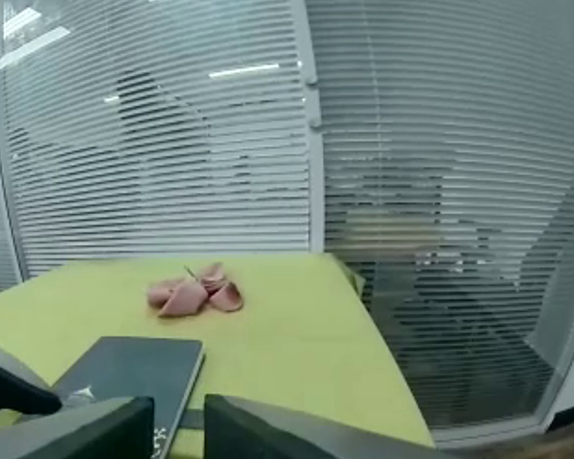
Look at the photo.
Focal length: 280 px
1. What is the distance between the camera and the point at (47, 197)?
0.679 metres.
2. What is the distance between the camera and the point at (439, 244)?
0.771 metres.
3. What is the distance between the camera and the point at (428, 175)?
0.738 metres.
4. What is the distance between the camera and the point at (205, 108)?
0.672 metres.
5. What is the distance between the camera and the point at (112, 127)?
0.660 metres.
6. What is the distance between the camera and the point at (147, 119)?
0.665 metres.
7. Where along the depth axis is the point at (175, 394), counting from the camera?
0.209 metres.
